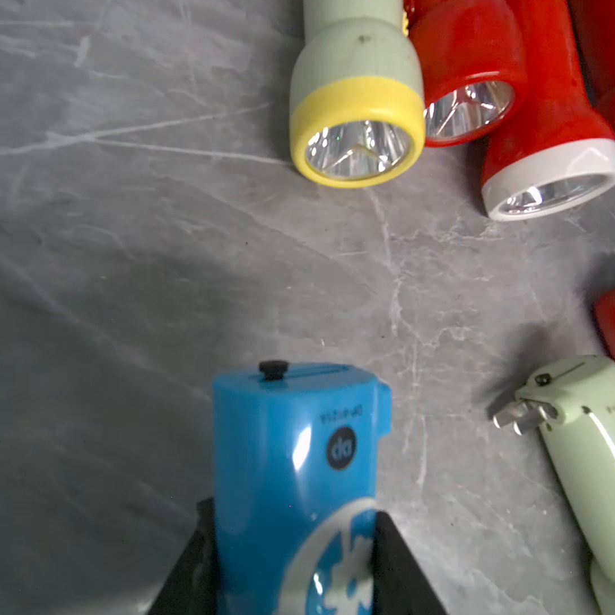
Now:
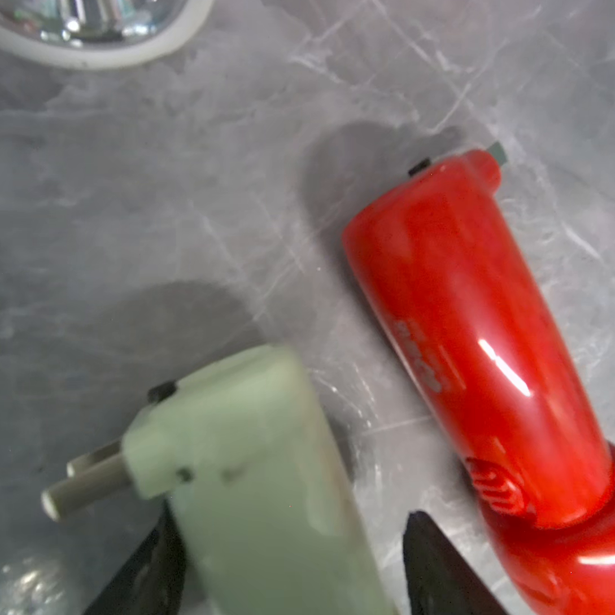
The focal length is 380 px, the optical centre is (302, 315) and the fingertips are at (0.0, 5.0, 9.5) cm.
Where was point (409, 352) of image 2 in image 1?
out of view
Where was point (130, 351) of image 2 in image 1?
[504, 355]
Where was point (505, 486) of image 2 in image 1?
out of view
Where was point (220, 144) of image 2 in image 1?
[538, 257]
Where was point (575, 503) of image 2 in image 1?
out of view
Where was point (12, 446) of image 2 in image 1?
[460, 396]
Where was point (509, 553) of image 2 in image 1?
out of view
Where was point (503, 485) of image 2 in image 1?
out of view
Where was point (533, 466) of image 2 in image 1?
out of view
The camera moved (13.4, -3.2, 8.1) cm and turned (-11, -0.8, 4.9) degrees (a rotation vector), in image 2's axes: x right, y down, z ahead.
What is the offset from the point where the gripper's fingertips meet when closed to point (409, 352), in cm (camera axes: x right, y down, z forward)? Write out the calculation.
In image 1: out of view, so can't triangulate
Depth by eye ≈ 9.1 cm
Right of the camera = (x - centre x) × depth / focal length = (409 - 302) × 9.1 / 380 = 2.6 cm
Down from the camera = (y - centre y) × depth / focal length = (352 - 315) × 9.1 / 380 = 0.9 cm
From the fingertips = (right, down, depth) - fingertips = (2.6, 0.9, 9.1) - (0.0, 5.0, 9.5) = (2.6, -4.1, -0.4) cm
Between the fingers? no
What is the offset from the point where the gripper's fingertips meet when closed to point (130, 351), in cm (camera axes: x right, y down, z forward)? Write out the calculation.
In image 1: (504, 355)
Lens distortion: small
Without the rotation = (504, 355) rotated by (11, 0.8, -4.9) degrees = (511, 264)
Parallax in x = 511 - 130 = 381 px
Pixels from centre = 511 - 302 = 209 px
Depth = (focal length × move right - pixels from centre × move ahead) / parallax = (380 × 13.4 - 209 × 8.1) / 381 = (5092 - 1692.9) / 381 = 3399.1 / 381 = 8.9 cm
Right of the camera = (x - centre x) × depth / focal length = (130 - 302) × 8.9 / 380 = -4.0 cm
Down from the camera = (y - centre y) × depth / focal length = (351 - 315) × 8.9 / 380 = 0.8 cm
From the fingertips = (right, down, depth) - fingertips = (-4.0, 0.8, 8.9) - (0.0, 5.0, 9.5) = (-4.0, -4.2, -0.6) cm
Between the fingers? no
